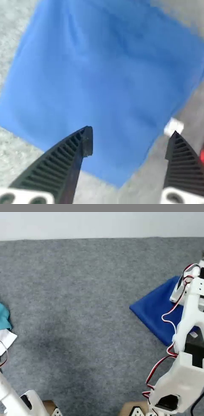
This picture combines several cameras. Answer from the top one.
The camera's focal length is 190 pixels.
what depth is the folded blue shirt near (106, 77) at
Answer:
Roughly 0.187 m.
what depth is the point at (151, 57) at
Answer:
Roughly 0.178 m.
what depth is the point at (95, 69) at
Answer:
Roughly 0.186 m.
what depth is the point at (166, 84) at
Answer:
Roughly 0.183 m.
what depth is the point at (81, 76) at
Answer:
Roughly 0.189 m.
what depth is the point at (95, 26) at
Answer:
Roughly 0.177 m.
